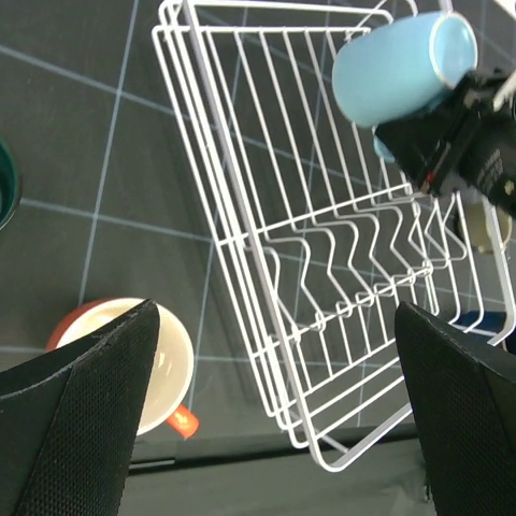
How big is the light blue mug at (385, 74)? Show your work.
Real size ≈ 12.0 cm
Endpoints: (335, 95), (474, 38)
Size in pixels = √((474 − 335)² + (95 − 38)²) = 150 px
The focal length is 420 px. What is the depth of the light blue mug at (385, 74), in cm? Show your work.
Depth = focal length × real size ÷ size in pixels = 420 × 12.0 ÷ 150 = 33.6 cm
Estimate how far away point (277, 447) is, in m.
0.430
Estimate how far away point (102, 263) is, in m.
0.340
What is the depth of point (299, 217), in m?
0.450
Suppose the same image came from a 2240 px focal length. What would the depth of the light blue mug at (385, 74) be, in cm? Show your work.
Depth = focal length × real size ÷ size in pixels = 2240 × 12.0 ÷ 150 = 179.2 cm
